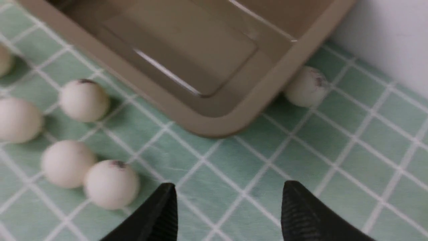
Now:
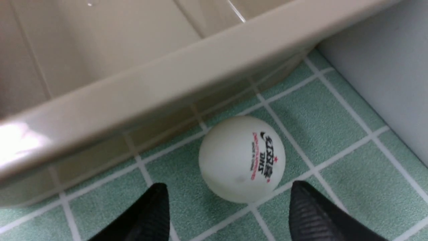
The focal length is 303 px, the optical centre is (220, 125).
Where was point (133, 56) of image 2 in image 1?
[202, 59]
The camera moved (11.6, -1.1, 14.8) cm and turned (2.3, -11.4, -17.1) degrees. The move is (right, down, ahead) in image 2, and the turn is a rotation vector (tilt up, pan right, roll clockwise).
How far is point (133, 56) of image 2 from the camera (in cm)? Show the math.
Match in image 1: (202, 59)
Lens distortion: small
Corrected for the turn = (202, 59) rotated by (-2.3, 11.4, 17.1) degrees = (280, 77)
Parallax in x = 280 − 133 = 147 px
Pixels from centre = 280 − 220 = 60 px
Depth = (focal length × move right − pixels from centre × move ahead) ÷ parallax = (303 × 11.6 − 60 × 14.8) ÷ 147 = (3514.8 − 888) ÷ 147 = 2626.8 ÷ 147 = 17.9 cm
